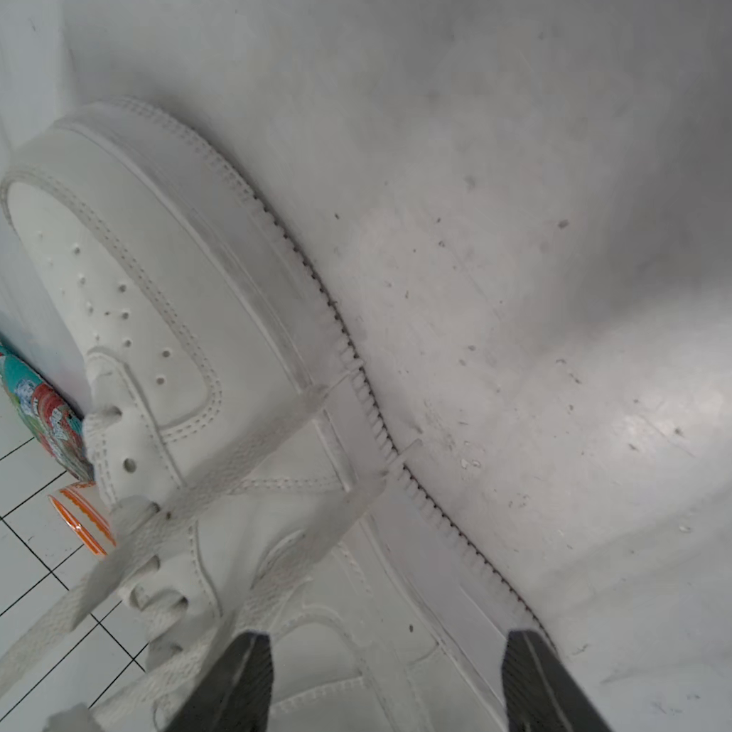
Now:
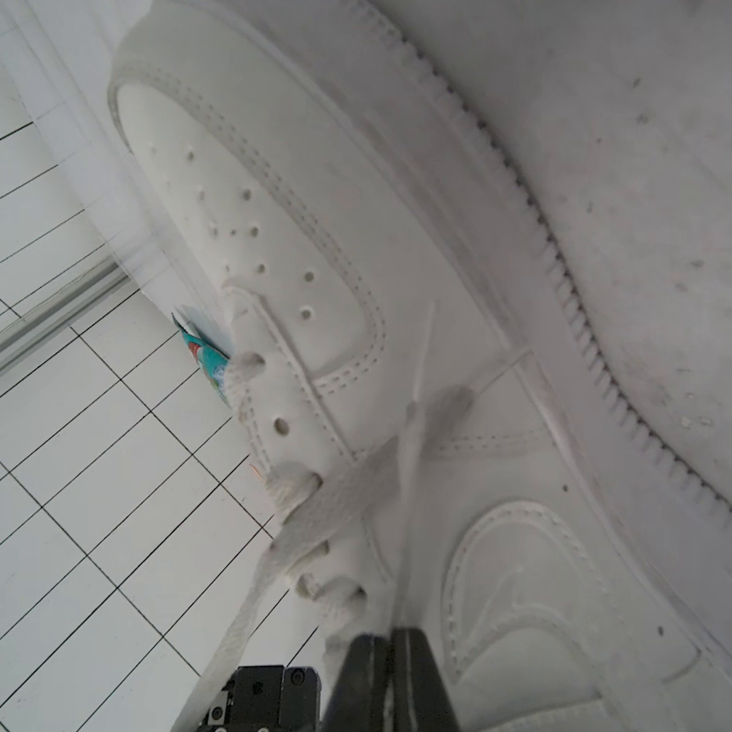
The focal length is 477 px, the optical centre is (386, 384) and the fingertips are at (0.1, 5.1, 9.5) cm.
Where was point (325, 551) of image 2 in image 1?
[156, 567]
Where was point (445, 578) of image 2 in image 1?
[252, 586]
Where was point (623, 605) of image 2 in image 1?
[385, 608]
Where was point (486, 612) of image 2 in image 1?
[281, 612]
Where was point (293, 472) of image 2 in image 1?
[135, 502]
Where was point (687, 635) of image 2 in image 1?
[430, 632]
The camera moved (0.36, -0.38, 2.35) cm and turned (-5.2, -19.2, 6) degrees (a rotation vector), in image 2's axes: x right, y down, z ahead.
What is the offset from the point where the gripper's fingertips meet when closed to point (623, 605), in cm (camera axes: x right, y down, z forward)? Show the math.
Match in image 1: (385, 608)
Lens distortion: small, but non-square pixels can throw off triangulation
Depth by eye ≈ 10.5 cm
Right of the camera ≈ 5.2 cm
Down from the camera ≈ 4.5 cm
Offset = (right, down, depth) − fingertips = (5.2, 4.5, 10.5) − (0.1, 5.1, 9.5) = (5.1, -0.6, 1.0) cm
Between the fingers? no
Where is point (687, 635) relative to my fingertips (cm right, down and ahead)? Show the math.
Match in image 1: (430, 632)
Lens distortion: small, but non-square pixels can throw off triangulation
Depth by eye ≈ 10.5 cm
Right of the camera ≈ 6.7 cm
Down from the camera ≈ 5.2 cm
Offset = (right, down, depth) − fingertips = (6.7, 5.2, 10.5) − (0.1, 5.1, 9.5) = (6.6, 0.1, 1.0) cm
Between the fingers? no
